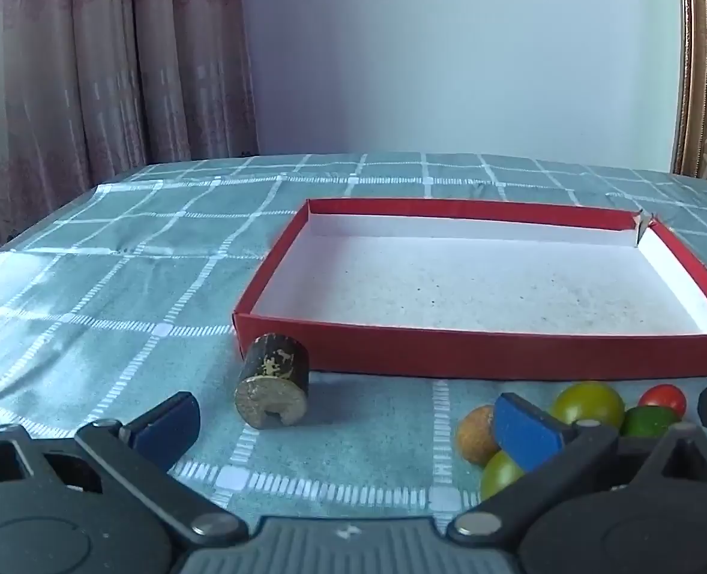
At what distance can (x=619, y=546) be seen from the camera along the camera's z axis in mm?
49

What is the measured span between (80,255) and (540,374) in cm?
41.3

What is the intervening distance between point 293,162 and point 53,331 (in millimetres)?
453

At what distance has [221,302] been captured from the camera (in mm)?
304

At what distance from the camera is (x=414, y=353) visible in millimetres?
221

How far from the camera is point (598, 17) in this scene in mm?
843

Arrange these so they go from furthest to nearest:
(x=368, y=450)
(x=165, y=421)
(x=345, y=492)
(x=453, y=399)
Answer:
1. (x=453, y=399)
2. (x=368, y=450)
3. (x=345, y=492)
4. (x=165, y=421)

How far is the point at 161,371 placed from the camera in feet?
0.789

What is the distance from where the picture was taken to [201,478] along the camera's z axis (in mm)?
174

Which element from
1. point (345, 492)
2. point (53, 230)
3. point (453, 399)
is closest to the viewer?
point (345, 492)

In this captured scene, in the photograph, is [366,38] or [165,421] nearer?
[165,421]

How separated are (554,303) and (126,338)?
0.291 m

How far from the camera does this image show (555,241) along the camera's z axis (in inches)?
14.43

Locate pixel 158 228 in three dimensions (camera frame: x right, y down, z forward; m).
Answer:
(-0.204, -0.062, 0.435)

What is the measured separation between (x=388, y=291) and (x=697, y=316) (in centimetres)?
23.4

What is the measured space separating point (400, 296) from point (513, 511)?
23.9 cm

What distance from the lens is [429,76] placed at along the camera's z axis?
3.575ft

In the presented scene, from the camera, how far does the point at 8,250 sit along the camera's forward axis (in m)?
0.412

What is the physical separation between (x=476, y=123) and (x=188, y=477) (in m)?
1.139

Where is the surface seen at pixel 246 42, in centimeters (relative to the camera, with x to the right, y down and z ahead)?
(-32.6, -75.4, 120.4)

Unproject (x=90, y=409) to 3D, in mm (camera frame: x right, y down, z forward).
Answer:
(-145, 67, 210)

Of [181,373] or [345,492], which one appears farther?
[181,373]

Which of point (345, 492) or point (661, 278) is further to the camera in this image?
point (661, 278)
